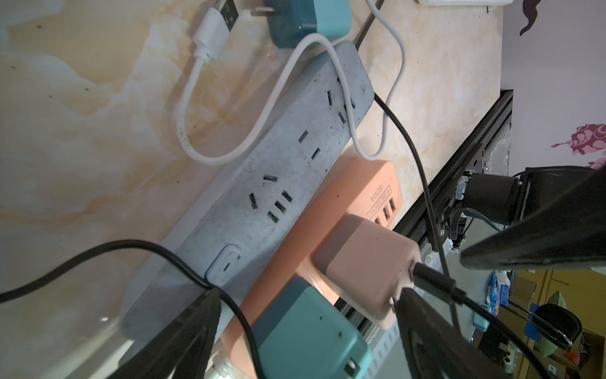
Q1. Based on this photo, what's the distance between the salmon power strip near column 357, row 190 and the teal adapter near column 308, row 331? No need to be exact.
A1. About 9 cm.

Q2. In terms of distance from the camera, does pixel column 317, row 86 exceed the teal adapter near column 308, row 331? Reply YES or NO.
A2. YES.

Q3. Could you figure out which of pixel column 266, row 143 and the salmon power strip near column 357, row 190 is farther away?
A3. The salmon power strip near column 357, row 190.

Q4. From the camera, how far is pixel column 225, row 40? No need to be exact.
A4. About 11 cm.

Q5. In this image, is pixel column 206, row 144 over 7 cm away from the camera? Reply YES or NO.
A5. YES.

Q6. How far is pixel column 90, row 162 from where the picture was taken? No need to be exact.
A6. About 8 cm.

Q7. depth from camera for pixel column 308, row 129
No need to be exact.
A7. About 12 cm.

